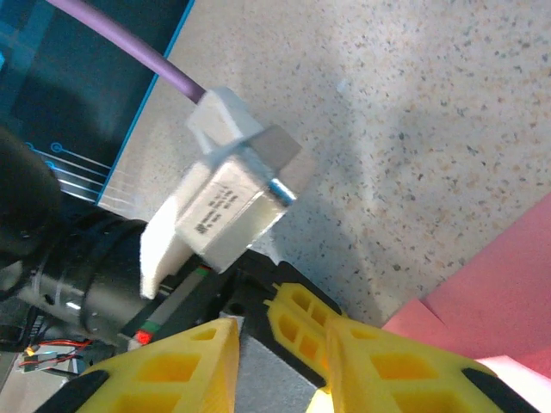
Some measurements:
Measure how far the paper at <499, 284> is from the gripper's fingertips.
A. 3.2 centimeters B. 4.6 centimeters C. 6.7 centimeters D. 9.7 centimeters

D.

